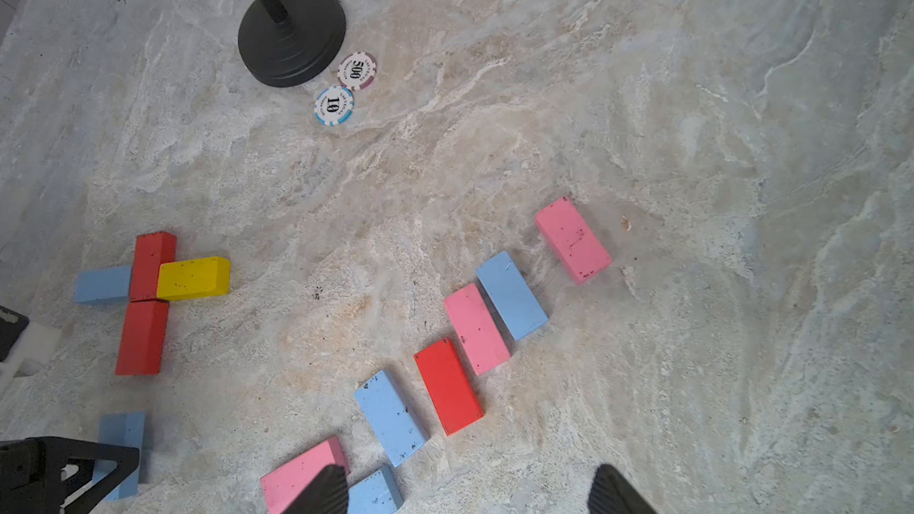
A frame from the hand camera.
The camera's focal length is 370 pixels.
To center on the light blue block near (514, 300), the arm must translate right.
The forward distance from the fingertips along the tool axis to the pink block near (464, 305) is 18 cm.
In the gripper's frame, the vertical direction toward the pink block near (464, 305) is down.
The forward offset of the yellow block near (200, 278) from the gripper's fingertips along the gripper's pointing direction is 22 cm.
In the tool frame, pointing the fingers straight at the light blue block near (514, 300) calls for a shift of 3 cm right and 5 cm down.
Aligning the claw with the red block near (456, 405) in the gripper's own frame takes 1 cm left and 11 cm down.
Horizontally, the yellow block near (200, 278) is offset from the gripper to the left.
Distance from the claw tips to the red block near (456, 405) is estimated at 18 cm.
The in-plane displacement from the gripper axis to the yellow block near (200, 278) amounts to 24 cm left and 6 cm down.
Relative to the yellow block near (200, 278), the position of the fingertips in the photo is lower.
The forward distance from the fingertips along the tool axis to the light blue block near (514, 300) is 17 cm.
